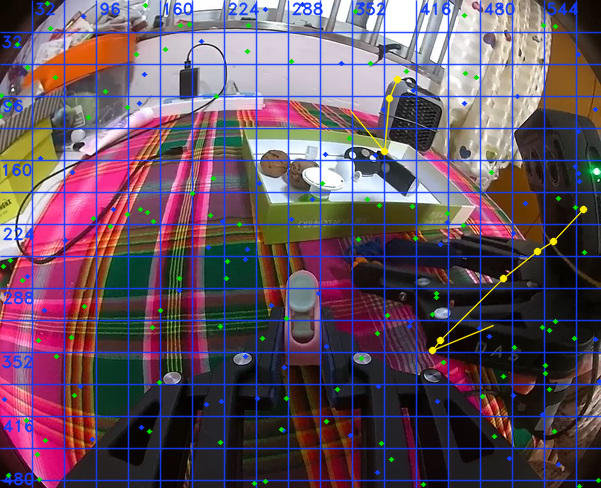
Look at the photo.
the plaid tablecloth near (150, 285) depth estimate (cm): 12.5
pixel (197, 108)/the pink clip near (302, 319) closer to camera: pink clip near (302, 319)
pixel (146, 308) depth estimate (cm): 11.4
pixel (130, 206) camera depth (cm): 16.5
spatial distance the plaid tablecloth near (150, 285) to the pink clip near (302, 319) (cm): 9.8
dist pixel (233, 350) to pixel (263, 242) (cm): 8.0
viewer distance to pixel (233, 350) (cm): 11.2
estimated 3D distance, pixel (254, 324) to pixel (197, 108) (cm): 42.2
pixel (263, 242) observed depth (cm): 16.4
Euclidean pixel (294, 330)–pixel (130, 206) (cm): 18.1
